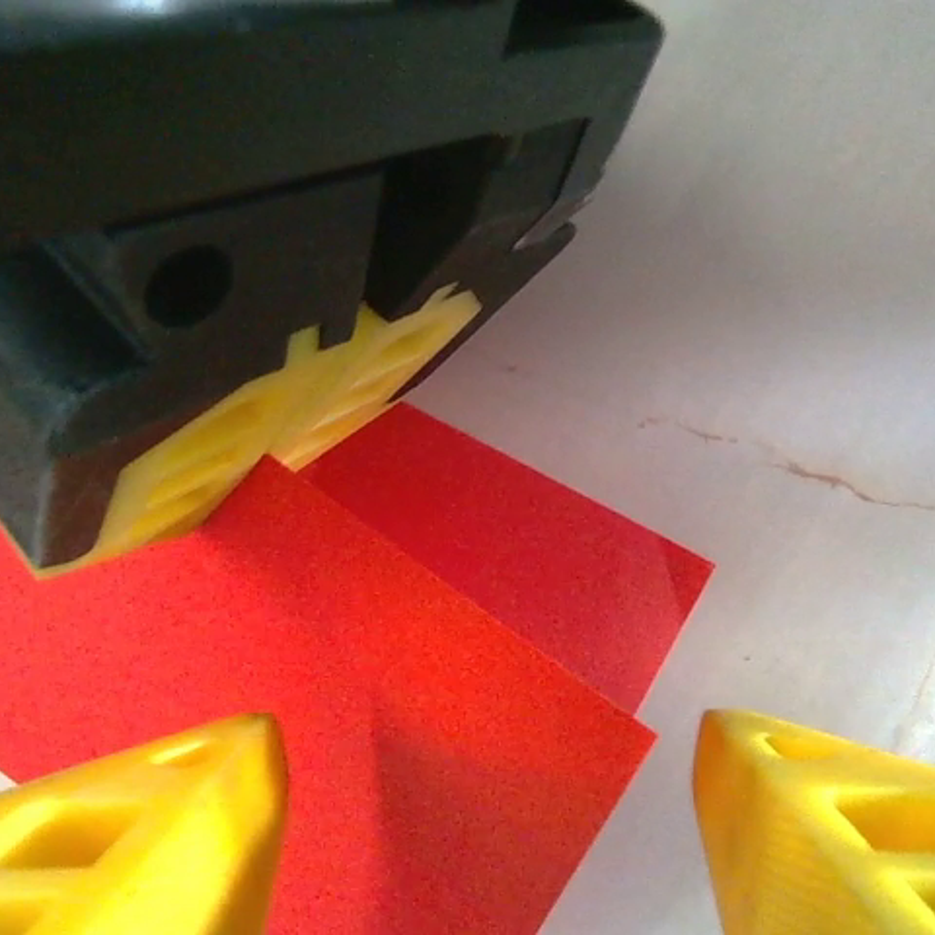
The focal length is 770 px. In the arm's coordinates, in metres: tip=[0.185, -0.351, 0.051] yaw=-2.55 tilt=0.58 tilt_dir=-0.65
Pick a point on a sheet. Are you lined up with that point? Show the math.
Sheet: pixel (419, 682)
Spot straight below the gripper: (491, 748)
Error right in the image ≈ -0.009 m
Error up in the image ≈ 0.008 m
Image right, in the arm's axes = (cos(yaw), sin(yaw)) = (cos(-2.55), sin(-2.55)) = (-0.830, -0.558)
Image up, in the arm's axes = (-sin(yaw), cos(yaw)) = (0.558, -0.830)
Move = error right × image right + error up × image up = -0.009 × (-0.830, -0.558) + 0.008 × (0.558, -0.830) = (0.012, -0.002) m
New position = tip + move = (0.185, -0.351) + (0.012, -0.002) = (0.197, -0.353) m
Distance to move = √(0.012² + (-0.002)²) = 0.012 m
Lined up (within 0.02 m)? 0.012 < 0.02, so yes
